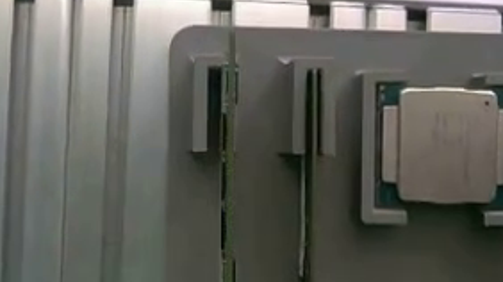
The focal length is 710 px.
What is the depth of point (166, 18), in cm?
28.2
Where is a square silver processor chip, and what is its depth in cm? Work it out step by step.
Position in the image: (448, 124)
Edges: (447, 88), (447, 204)
Apparent span = 204 - 88 = 116 px
Real span ≈ 4.4 cm
Distance from the camera = focal length * real span / apparent span = 710 * 4.4 / 116 = 26.9 cm
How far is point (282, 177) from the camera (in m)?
0.275
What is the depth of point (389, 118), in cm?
26.6
